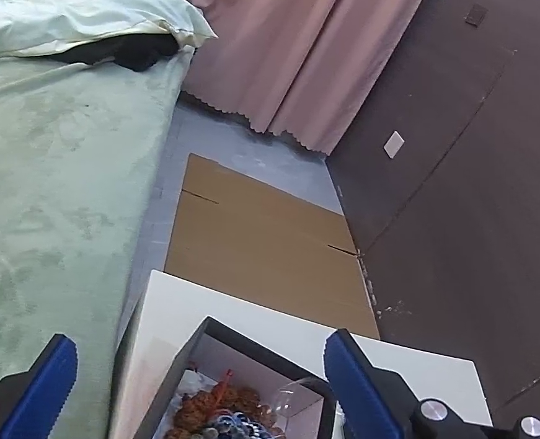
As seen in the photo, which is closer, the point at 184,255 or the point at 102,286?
the point at 102,286

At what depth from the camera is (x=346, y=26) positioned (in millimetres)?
1453

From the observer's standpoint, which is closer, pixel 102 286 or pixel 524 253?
pixel 102 286

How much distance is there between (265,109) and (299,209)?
0.501 meters

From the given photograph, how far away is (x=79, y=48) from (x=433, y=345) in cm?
107.7

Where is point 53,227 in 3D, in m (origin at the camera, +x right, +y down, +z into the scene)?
(-0.185, 0.006, 0.291)

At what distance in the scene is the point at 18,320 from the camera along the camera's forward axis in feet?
0.708

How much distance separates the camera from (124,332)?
29.7cm

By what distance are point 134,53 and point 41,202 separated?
1.396 ft

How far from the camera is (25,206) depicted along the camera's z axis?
289 mm

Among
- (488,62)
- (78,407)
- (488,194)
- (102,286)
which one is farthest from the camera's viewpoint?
(488,62)

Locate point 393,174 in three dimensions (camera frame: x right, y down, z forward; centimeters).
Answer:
(47.5, -17.0, 140.0)

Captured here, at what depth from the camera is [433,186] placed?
1.176 meters

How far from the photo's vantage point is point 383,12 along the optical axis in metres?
1.412

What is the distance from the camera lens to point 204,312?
31.2cm

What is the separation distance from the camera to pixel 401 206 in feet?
4.257

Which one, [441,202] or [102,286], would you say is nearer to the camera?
[102,286]

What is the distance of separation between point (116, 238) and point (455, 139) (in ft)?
3.749

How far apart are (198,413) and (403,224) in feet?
3.814

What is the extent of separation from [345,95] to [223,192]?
76.1 cm

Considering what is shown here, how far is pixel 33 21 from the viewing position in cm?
45.0

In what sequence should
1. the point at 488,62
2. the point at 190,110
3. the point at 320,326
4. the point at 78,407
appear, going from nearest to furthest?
the point at 78,407, the point at 320,326, the point at 488,62, the point at 190,110

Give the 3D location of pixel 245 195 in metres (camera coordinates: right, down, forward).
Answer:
(-0.088, -0.085, 1.361)
